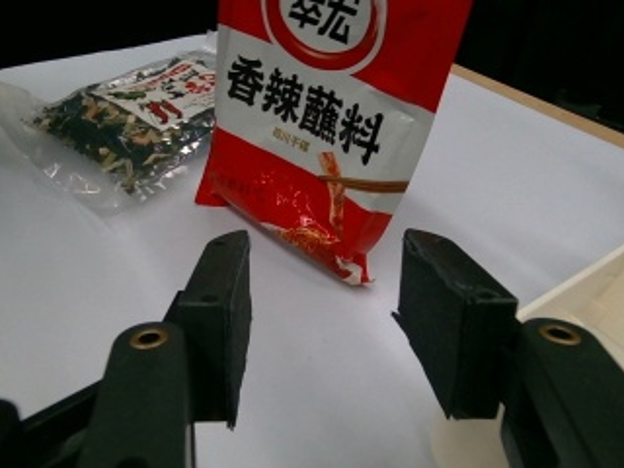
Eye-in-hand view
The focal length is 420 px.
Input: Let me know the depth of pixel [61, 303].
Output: 9 in
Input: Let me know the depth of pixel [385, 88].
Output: 9 in
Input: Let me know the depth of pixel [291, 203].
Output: 10 in
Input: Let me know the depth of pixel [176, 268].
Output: 10 in
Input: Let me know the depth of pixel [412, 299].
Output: 4 in
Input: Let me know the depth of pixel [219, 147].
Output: 11 in
